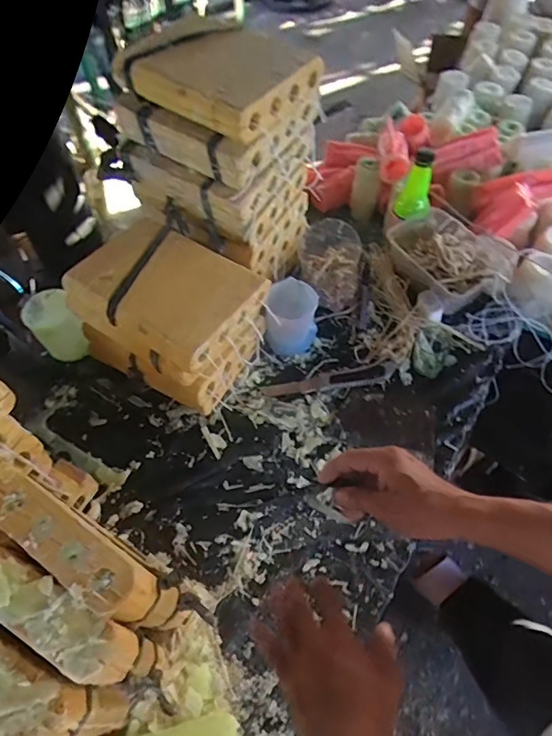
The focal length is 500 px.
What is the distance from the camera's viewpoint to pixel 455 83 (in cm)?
120.8

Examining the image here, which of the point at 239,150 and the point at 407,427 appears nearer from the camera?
the point at 239,150

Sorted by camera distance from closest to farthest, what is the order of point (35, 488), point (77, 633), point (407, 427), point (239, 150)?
1. point (77, 633)
2. point (35, 488)
3. point (239, 150)
4. point (407, 427)

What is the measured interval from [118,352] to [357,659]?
48.3 centimetres

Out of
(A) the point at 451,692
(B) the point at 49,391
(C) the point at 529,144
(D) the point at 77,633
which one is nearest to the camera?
(D) the point at 77,633

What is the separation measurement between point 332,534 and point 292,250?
467 mm

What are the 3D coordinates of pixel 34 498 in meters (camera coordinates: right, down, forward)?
(-0.218, 0.117, 0.448)

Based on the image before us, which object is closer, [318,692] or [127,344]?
[318,692]

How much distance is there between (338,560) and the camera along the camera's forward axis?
2.007 ft

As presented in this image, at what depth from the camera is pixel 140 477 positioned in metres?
0.68

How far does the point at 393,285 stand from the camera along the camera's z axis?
0.82 metres

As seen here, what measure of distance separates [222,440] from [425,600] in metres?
0.90

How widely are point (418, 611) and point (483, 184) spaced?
1.03 meters

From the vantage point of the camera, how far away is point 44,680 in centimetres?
37.4

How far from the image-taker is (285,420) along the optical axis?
723mm

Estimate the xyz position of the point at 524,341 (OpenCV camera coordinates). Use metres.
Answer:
(0.412, -0.044, 0.824)

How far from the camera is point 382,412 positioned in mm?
718

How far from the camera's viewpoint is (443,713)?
3.851ft

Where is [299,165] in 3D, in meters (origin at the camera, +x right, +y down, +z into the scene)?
(0.036, -0.307, 0.754)

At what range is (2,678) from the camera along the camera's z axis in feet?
1.23

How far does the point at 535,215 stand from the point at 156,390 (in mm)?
680

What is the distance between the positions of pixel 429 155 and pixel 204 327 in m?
0.49

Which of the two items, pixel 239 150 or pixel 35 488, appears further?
pixel 239 150
